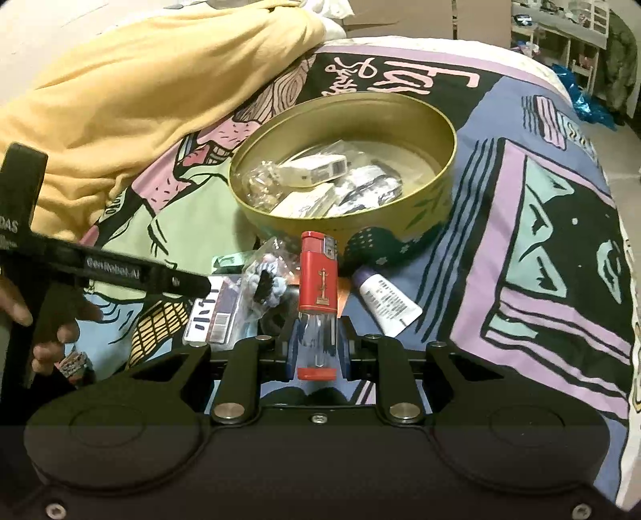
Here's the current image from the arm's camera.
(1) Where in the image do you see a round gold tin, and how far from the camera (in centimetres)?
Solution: (401,212), 24.9 centimeters
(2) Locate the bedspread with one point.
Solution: (561,240)
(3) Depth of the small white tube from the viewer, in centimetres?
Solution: Estimated at 25.5 centimeters.
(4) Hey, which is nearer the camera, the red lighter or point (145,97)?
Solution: The closer one is the red lighter.
